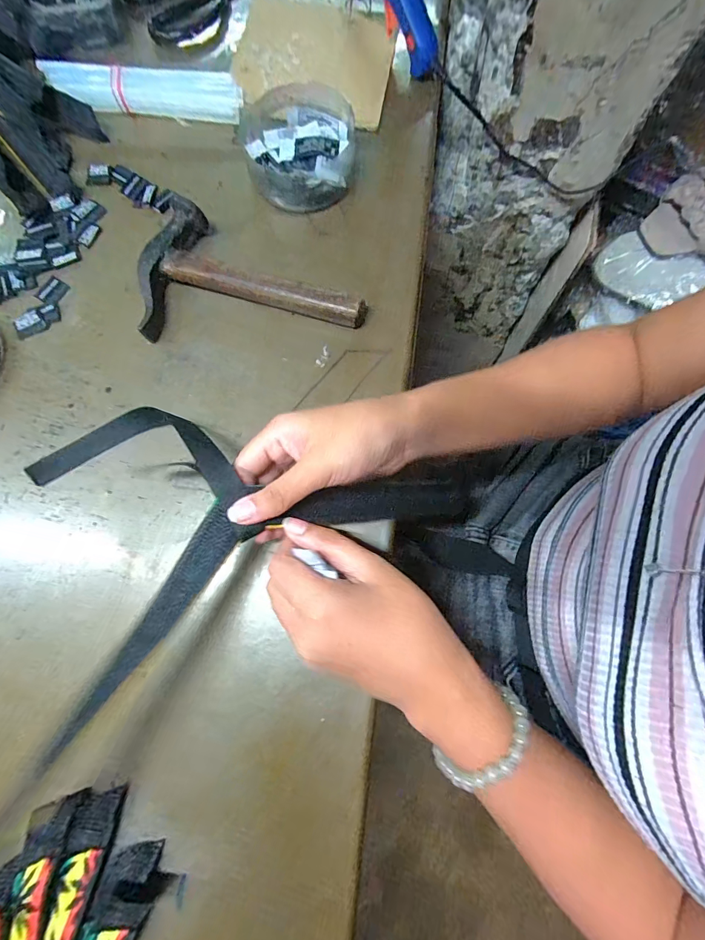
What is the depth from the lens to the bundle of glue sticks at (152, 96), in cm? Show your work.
Edges: (46, 82), (243, 100)
Real span parallel to the image plane ≈ 19.0 cm
Apparent span = √((243 - 46)² + (100 - 82)²) = 198 px
Focal length ≈ 400 px
Distance = focal length × real span / apparent span = 400 × 19.0 / 198 = 38.4 cm
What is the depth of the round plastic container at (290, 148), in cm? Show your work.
Edges: (296, 83), (296, 213)
Real span parallel to the image plane ≈ 11.6 cm
Apparent span = 213 - 83 = 130 px
Distance = focal length × real span / apparent span = 400 × 11.6 / 130 = 35.7 cm
